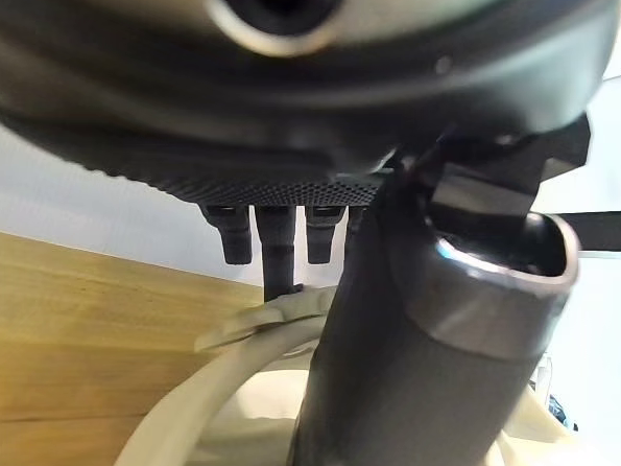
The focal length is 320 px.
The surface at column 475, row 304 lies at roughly 50 mm from the camera.
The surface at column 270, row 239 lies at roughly 149 mm from the camera.
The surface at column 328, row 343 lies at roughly 73 mm from the camera.
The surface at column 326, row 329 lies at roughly 75 mm from the camera.
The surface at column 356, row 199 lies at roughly 89 mm from the camera.
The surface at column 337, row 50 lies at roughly 47 mm from the camera.
